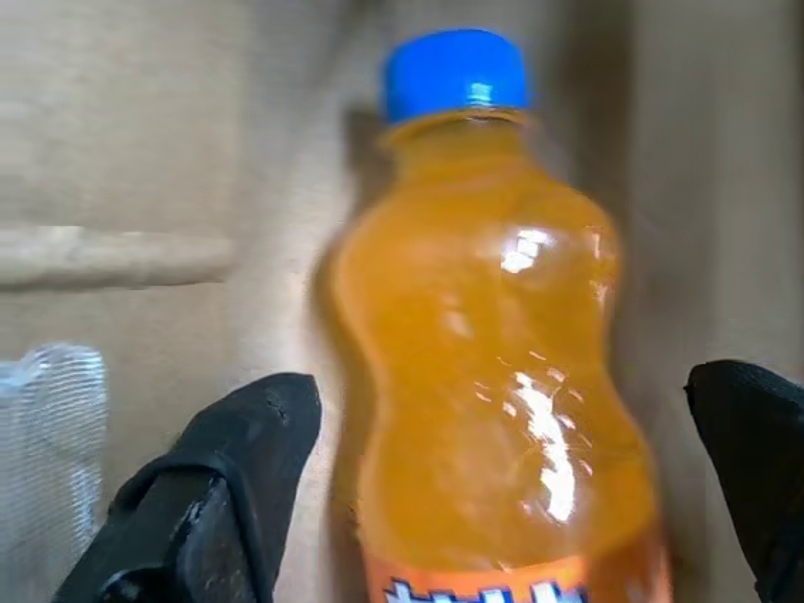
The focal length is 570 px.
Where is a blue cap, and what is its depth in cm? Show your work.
Location: (456, 73)
Endpoints: (447, 29), (457, 110)
Apparent size = √((457 − 447)² + (110 − 29)²) = 82 px
Actual size ≈ 1.6 cm
Distance = focal length × actual size ÷ apparent size = 570 × 1.6 ÷ 82 = 11.1 cm
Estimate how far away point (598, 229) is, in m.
0.11
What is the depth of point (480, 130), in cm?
10.5
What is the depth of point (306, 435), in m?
0.10
